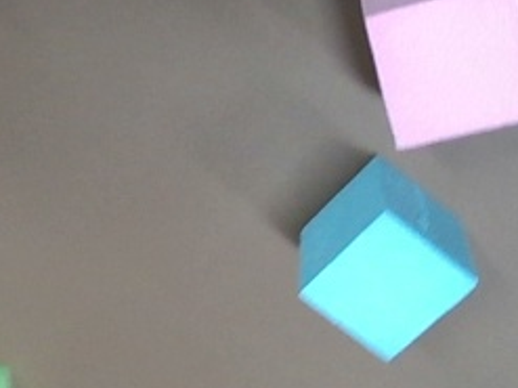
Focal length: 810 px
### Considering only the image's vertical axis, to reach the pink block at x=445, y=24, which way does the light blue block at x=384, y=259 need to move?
up

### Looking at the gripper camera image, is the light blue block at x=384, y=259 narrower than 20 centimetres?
Yep

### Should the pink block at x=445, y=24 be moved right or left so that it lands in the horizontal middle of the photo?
left

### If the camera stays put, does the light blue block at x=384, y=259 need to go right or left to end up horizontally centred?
left

